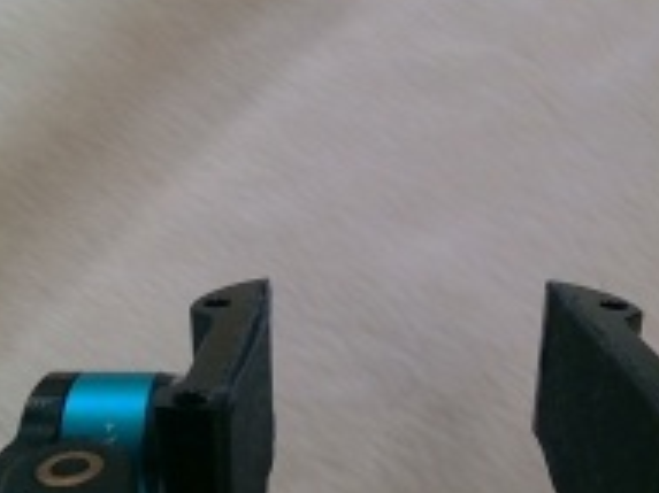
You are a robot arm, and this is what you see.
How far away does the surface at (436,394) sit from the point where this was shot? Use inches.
5.9
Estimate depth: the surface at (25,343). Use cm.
16.1
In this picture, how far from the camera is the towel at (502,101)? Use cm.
20.4
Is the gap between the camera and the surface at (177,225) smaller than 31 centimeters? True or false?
True
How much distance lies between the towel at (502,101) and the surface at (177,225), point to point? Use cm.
9.3
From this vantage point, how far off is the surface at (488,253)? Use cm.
17.2
